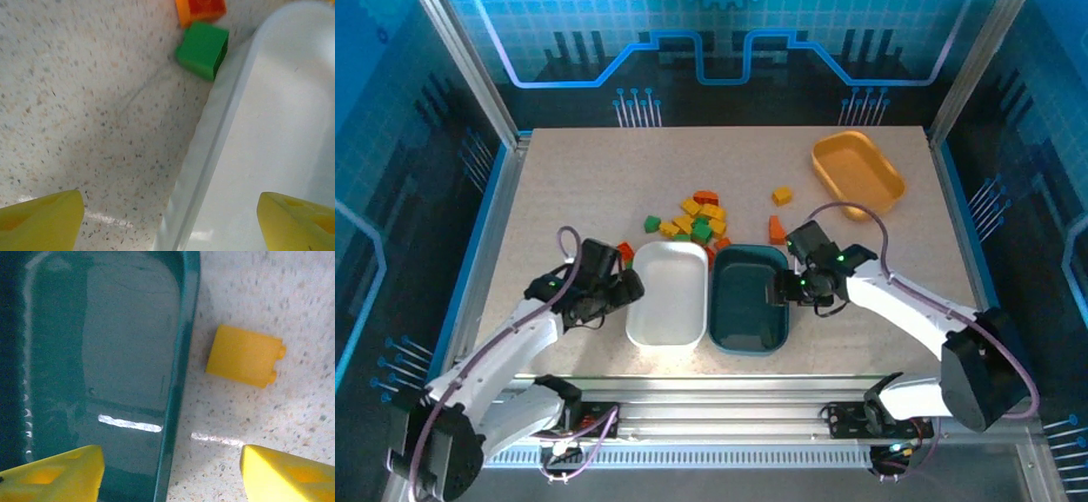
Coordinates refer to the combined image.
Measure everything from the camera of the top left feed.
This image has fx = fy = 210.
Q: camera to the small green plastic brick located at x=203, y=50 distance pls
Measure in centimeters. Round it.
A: ~16cm.
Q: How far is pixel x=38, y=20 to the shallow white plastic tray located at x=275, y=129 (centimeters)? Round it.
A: ~22cm.
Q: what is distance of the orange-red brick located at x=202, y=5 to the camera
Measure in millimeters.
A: ~166mm.
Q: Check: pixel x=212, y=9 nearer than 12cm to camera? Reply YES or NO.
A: NO.
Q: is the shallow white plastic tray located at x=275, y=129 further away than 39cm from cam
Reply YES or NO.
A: NO.
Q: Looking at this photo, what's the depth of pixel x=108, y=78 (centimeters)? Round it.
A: ~16cm.
